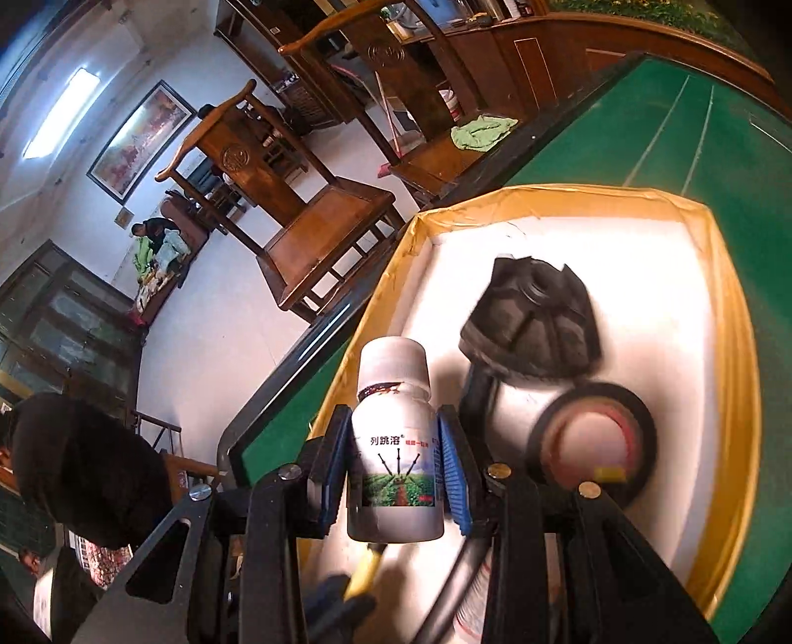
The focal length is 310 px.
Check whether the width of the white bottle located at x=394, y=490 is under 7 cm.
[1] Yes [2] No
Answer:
[1]
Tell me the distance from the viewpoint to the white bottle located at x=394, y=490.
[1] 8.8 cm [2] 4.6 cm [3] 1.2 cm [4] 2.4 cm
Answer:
[1]
